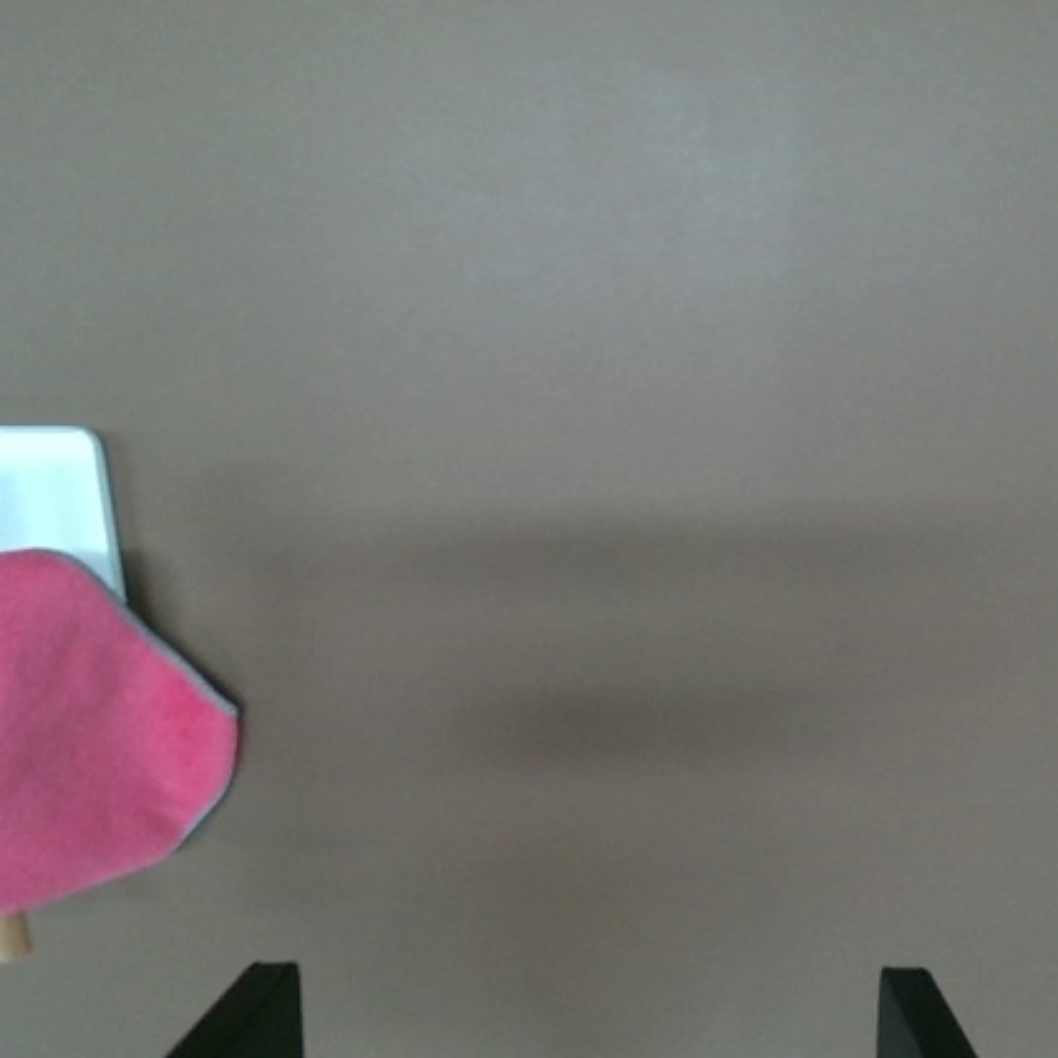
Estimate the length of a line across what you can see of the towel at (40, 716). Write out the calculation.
True size ≈ 16.5 cm
Edges: (40, 552), (40, 903)
Size in the image = 903 − 552 = 351 px
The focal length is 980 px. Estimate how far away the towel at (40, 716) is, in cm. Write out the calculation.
Distance = focal length × true size ÷ size in the image = 980 × 16.5 ÷ 351 = 46.1 cm
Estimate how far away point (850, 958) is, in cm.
57.5
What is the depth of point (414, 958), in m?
0.57
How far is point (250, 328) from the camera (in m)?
0.47
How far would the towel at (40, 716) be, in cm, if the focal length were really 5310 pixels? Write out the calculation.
Distance = focal length × true size ÷ size in the image = 5310 × 16.5 ÷ 351 = 249.6 cm
